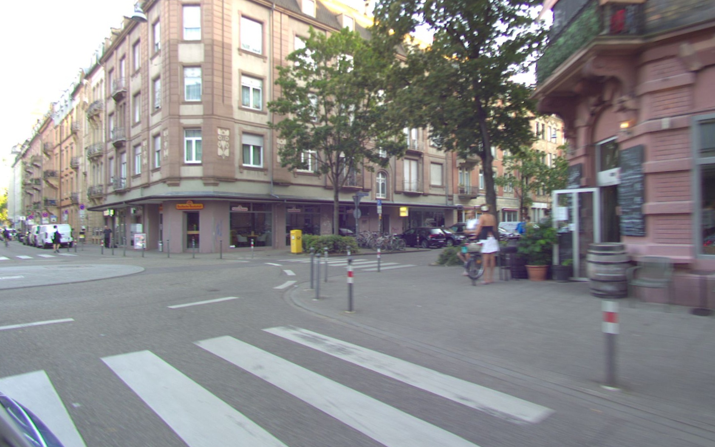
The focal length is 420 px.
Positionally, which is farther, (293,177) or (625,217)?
(293,177)

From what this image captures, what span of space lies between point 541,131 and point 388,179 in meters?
19.6

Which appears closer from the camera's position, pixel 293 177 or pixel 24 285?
pixel 24 285

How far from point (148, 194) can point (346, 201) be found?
43.3 feet

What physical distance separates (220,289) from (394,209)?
82.6 ft

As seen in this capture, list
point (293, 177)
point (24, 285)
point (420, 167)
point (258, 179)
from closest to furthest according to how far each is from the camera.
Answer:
point (24, 285), point (258, 179), point (293, 177), point (420, 167)

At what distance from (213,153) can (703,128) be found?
22.8m

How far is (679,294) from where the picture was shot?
6.67 metres

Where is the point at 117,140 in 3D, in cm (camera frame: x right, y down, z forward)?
(-1751, -592, 3151)

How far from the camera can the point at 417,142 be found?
36506 mm

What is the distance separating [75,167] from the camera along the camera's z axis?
4586 centimetres

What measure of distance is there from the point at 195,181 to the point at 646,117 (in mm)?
22674

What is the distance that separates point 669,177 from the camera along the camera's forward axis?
275 inches

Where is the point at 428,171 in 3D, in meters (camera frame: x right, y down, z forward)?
(6.47, -4.59, 38.02)

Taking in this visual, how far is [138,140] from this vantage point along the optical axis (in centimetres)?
2948

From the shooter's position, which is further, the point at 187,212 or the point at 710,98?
the point at 187,212

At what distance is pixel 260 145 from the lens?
88.5 feet

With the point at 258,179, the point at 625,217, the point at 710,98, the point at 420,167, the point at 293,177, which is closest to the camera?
the point at 710,98

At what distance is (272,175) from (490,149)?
15.2 metres

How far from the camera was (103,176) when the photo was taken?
119 feet

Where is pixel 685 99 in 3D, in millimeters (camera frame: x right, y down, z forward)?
(5453, -2008, 6846)

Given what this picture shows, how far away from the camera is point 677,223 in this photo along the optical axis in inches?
273

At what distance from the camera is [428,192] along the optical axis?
3790cm
